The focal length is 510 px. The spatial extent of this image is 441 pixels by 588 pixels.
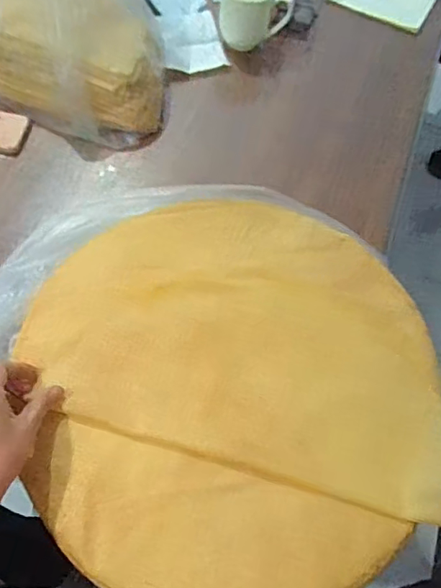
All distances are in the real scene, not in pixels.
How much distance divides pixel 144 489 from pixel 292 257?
14.09 inches

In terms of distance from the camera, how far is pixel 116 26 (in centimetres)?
81.8

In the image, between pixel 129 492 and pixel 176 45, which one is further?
pixel 176 45

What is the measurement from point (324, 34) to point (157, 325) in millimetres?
764

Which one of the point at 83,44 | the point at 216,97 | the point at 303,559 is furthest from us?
the point at 216,97

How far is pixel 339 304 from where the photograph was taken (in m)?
0.675

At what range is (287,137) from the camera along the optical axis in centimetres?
92.1

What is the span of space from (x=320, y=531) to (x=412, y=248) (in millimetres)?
1152

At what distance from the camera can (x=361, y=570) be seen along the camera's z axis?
1.700 feet

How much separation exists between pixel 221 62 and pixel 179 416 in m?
0.709

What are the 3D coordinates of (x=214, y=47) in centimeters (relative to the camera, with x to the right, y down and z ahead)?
(-1.1, -46.2, 100.9)

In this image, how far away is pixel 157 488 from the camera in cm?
53.3

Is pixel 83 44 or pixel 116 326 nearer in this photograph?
pixel 116 326

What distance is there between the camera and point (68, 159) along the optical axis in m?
0.859

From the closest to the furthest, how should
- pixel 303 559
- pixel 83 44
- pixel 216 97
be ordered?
pixel 303 559
pixel 83 44
pixel 216 97

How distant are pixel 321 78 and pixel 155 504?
82.7cm

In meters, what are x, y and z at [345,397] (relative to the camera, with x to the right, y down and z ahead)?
(0.153, 0.128, 0.616)

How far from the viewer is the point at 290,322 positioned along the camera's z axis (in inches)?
25.99

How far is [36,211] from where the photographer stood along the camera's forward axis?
0.808 m

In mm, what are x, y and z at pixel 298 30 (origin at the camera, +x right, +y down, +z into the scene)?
(157, -530, 1090)

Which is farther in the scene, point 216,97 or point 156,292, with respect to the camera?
point 216,97

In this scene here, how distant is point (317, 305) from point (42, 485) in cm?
39.9

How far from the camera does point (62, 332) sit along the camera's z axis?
2.044 ft
